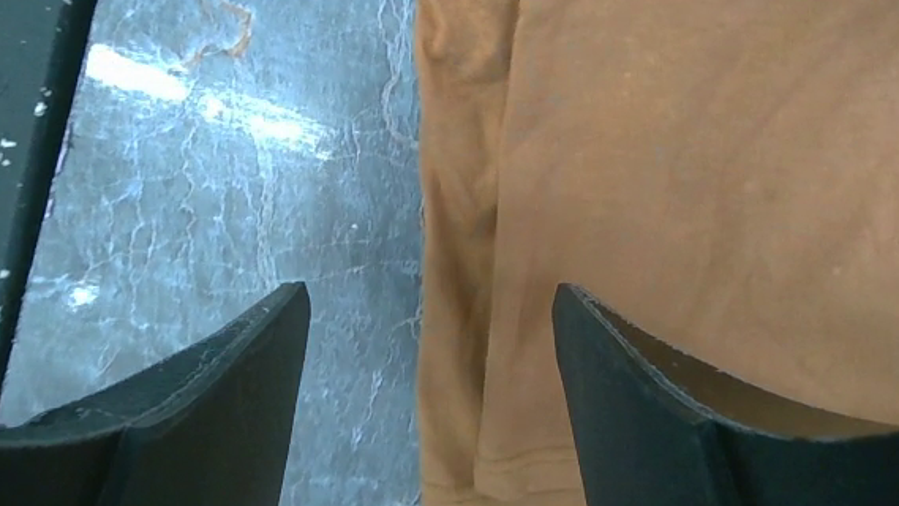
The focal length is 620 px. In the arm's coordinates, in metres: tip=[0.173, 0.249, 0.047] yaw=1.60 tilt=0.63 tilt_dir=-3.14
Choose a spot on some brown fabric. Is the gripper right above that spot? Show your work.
Brown fabric: at (722, 149)
Spot straight below the gripper: (428, 266)
Error right in the picture ≈ 0.079 m
Error up in the picture ≈ 0.034 m
Picture right, in the arm's axes = (cos(yaw), sin(yaw)) = (cos(1.60), sin(1.60)) = (-0.029, 1.000)
Picture up, in the arm's axes = (-sin(yaw), cos(yaw)) = (-1.000, -0.029)
Move = error right × picture right + error up × picture up = 0.079 × (-0.029, 1.000) + 0.034 × (-1.000, -0.029) = (-0.036, 0.078) m
Goal = tip + move = (0.173, 0.249) + (-0.036, 0.078) = (0.137, 0.327) m
Length of the move = √((-0.036)² + 0.078²) = 0.086 m
Lined up (within 0.02 m)? 0.086 ≥ 0.02, so no
